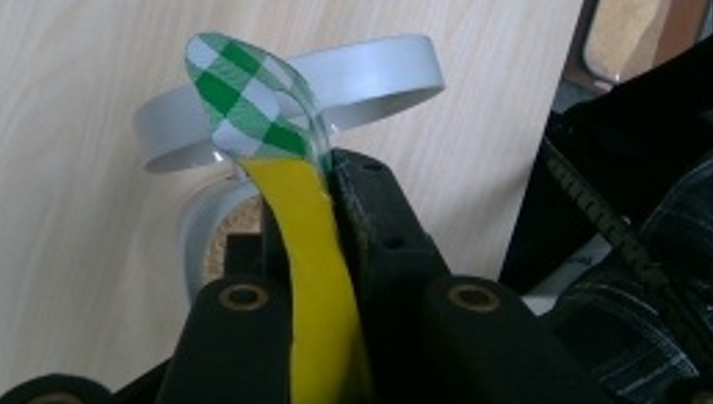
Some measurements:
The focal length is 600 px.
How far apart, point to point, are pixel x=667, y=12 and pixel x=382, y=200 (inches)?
43.6 inches.
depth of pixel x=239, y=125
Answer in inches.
3.4 inches.
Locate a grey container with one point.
x=385, y=81
